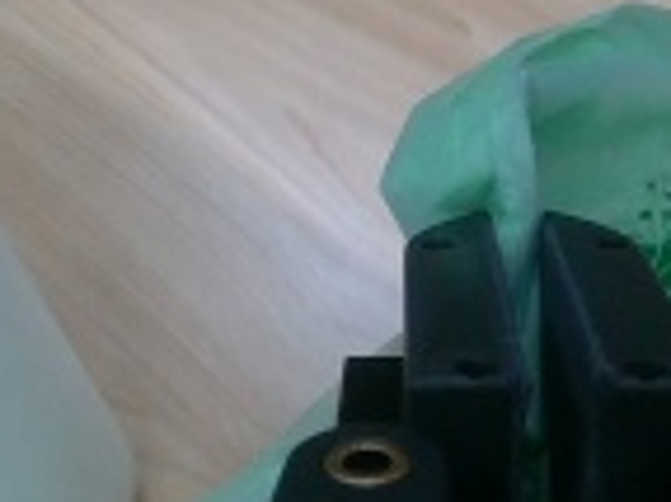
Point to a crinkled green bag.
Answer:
[640, 157]

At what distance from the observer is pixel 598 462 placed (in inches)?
3.04

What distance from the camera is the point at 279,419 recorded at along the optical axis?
25.8 cm

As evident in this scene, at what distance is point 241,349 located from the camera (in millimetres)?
269

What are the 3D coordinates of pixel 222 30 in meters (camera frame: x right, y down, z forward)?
(-0.035, -0.070, 0.326)

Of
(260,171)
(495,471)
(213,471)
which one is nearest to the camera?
(495,471)

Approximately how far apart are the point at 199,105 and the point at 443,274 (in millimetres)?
225

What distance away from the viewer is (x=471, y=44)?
315 millimetres

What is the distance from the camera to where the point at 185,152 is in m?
0.303

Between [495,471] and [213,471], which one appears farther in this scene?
[213,471]

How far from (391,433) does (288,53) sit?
25.5 centimetres

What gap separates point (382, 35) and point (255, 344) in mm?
111

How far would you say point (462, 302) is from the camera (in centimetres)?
9.2

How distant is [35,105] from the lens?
317 mm

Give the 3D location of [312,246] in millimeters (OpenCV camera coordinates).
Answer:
(-6, -1, 283)

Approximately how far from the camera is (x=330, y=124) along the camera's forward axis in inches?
11.94

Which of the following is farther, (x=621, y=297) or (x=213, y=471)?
(x=213, y=471)

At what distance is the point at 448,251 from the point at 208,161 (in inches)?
7.97
